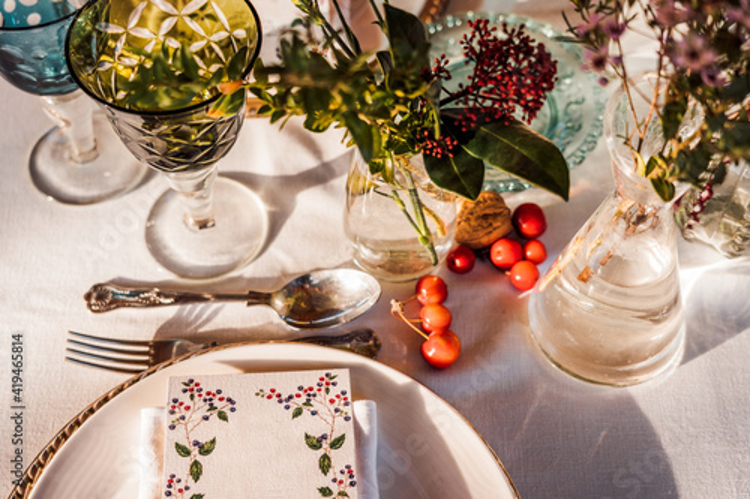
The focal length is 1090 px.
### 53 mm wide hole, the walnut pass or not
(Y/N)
Y

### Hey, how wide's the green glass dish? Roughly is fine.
129 mm

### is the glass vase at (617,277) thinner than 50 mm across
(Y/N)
N

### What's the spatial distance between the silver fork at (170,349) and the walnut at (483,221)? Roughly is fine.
203 mm

